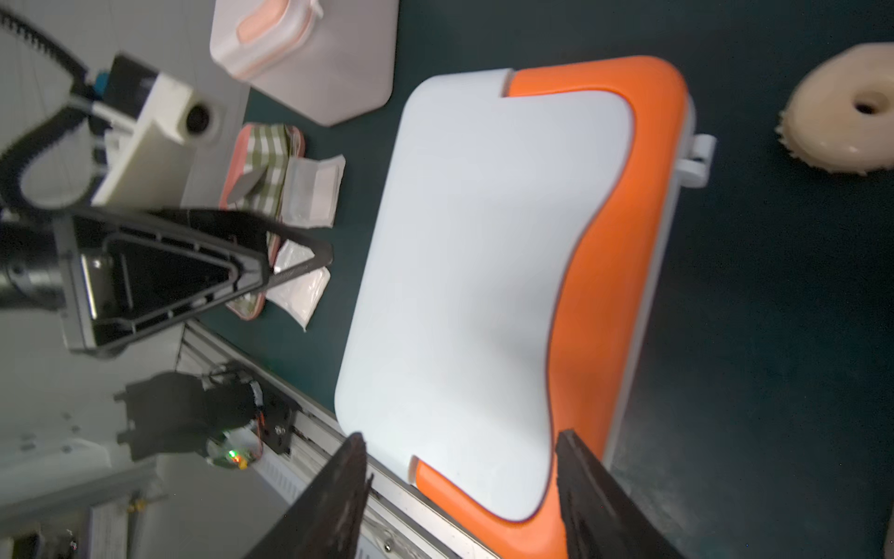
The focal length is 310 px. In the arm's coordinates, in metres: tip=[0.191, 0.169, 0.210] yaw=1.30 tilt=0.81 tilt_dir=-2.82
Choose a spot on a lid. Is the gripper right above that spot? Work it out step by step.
Lid: pixel (259, 30)
Spot straight below the gripper: (512, 419)
Gap right in the picture ≈ -0.253 m
Gap up in the picture ≈ 0.311 m
Picture right, in the arm's axes = (cos(yaw), sin(yaw)) = (cos(1.30), sin(1.30)) = (0.267, 0.964)
Picture up, in the arm's axes = (-sin(yaw), cos(yaw)) = (-0.964, 0.267)
Move = gap right · picture right + gap up · picture up = -0.253 · (0.267, 0.964) + 0.311 · (-0.964, 0.267) = (-0.367, -0.161) m
Goal = tip + move = (0.191, 0.169) + (-0.367, -0.161) = (-0.176, 0.008) m
Distance to move = √((-0.367)² + (-0.161)²) = 0.401 m
Lined up (within 0.02 m)? 0.401 ≥ 0.02, so no
